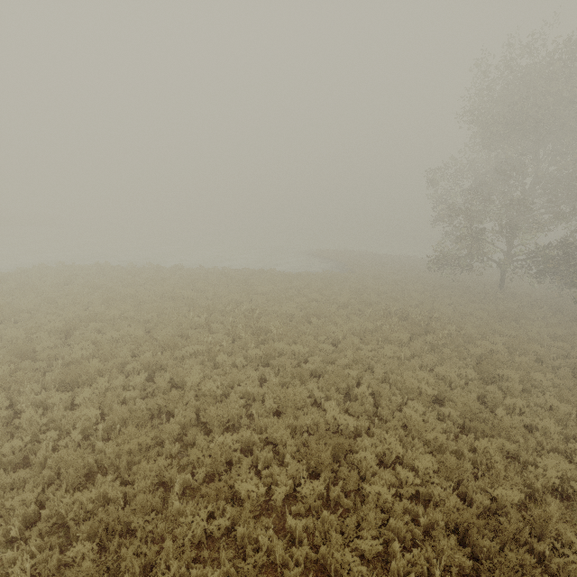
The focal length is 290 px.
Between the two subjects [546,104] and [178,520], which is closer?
[178,520]

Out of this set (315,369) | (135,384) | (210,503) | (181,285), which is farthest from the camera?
(181,285)

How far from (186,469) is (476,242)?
23.0 metres

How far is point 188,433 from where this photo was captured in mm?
6914

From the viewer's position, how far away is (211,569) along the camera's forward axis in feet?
14.5

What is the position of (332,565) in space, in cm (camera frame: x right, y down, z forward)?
(68, 434, 452)

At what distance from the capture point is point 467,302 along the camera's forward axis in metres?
21.2

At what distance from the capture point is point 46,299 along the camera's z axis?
45.8ft

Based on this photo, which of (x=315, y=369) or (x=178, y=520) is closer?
(x=178, y=520)

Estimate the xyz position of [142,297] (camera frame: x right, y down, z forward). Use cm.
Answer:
(-796, 52, 1577)

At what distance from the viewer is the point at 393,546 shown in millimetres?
4902

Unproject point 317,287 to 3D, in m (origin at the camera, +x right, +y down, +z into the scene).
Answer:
(2.15, -0.10, 21.16)

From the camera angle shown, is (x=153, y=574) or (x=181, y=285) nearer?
(x=153, y=574)

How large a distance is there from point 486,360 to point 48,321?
58.3 feet

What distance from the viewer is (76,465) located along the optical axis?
18.5 ft

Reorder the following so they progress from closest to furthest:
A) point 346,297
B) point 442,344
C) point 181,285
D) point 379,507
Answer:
1. point 379,507
2. point 442,344
3. point 181,285
4. point 346,297

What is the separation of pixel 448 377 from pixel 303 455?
6.53 meters

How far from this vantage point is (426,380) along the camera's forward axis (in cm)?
989

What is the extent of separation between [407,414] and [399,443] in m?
1.16

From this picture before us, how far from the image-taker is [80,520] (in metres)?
4.96

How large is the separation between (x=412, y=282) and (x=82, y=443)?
24.6m
